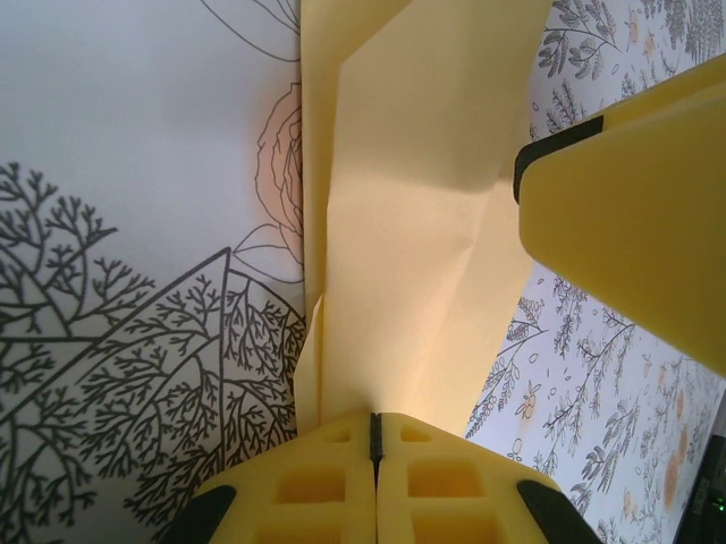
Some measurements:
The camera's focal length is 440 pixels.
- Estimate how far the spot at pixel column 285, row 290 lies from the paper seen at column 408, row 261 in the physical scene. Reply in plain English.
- The vector from the paper seen at column 408, row 261 to the spot at pixel column 285, row 290 has a length of 30 mm.
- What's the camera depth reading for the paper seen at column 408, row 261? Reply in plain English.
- Judging by eye, the paper seen at column 408, row 261 is 99 mm from the camera.
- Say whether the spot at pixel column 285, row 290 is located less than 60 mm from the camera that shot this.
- no
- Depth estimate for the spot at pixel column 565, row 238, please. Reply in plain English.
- The estimated depth of the spot at pixel column 565, row 238 from the camera is 66 mm.
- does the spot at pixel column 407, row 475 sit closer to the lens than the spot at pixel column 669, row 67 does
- yes
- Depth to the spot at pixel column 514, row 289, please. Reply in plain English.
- Relative to the camera, the spot at pixel column 514, row 289 sits at a depth of 139 mm.
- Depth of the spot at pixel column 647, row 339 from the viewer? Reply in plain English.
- Along the camera's viewing axis, the spot at pixel column 647, row 339 is 258 mm out.
